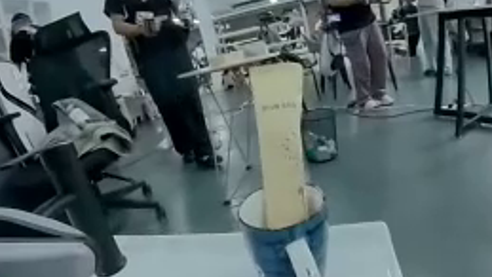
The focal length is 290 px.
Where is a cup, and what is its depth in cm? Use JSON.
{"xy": [289, 258], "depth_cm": 20.8}
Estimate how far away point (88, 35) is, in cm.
136.0
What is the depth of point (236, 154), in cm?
203.5
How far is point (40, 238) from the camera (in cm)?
16.4
